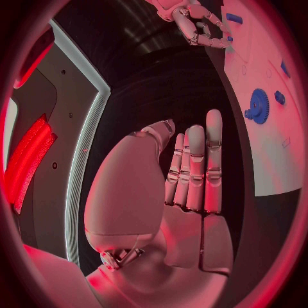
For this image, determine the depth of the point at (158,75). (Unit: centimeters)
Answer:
approximately 100.6 centimeters
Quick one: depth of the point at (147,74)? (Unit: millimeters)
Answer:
approximately 1109 millimeters
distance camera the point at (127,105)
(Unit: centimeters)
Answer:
approximately 107.2 centimeters
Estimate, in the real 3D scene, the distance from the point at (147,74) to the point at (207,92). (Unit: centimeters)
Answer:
approximately 90.0 centimeters
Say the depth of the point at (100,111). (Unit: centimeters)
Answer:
approximately 131.4 centimeters
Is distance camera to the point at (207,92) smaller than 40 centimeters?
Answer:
no
